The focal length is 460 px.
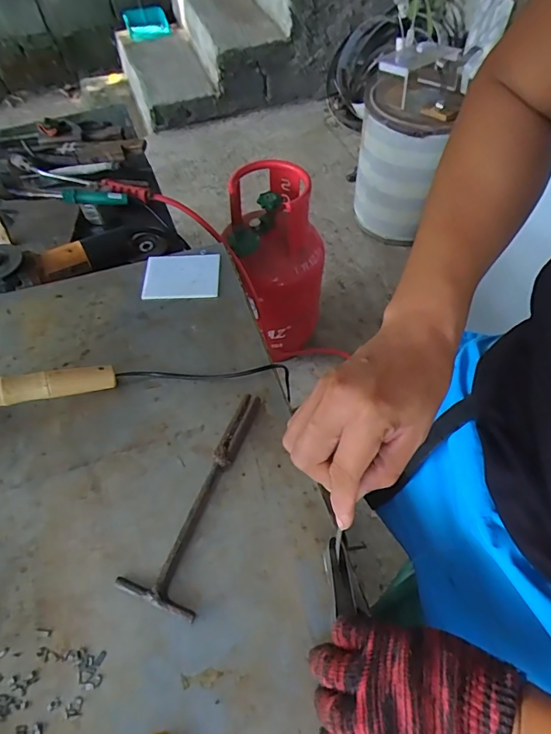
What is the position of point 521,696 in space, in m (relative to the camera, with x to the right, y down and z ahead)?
(0.165, 0.221, 0.306)

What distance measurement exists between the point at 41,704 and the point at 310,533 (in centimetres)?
25.7

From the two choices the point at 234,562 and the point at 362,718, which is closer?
the point at 362,718

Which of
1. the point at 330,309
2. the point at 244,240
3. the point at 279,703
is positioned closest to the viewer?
the point at 279,703

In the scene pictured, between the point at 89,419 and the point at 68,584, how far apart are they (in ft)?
0.553

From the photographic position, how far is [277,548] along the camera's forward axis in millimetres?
425

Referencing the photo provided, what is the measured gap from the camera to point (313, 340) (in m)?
1.561

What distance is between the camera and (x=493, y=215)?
0.349m

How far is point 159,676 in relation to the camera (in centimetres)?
37.3

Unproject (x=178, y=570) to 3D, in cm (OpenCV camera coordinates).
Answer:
(-8.8, 18.5, 41.4)

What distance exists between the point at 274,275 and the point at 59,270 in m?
0.516

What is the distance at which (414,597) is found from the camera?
0.792 m

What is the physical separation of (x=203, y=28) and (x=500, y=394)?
263.3 centimetres

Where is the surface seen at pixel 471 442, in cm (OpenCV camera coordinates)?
(18.5, 7.2, 43.2)

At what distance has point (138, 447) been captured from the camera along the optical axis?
49.1 cm

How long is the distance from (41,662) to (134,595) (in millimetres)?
87

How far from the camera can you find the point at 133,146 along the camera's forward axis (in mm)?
1045

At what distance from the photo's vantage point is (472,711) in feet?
1.011

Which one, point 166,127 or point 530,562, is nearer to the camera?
point 530,562

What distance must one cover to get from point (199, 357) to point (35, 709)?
357mm

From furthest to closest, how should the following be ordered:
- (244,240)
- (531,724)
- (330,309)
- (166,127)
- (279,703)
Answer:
(166,127), (330,309), (244,240), (279,703), (531,724)

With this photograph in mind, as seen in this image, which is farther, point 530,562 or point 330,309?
point 330,309

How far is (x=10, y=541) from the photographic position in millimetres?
438
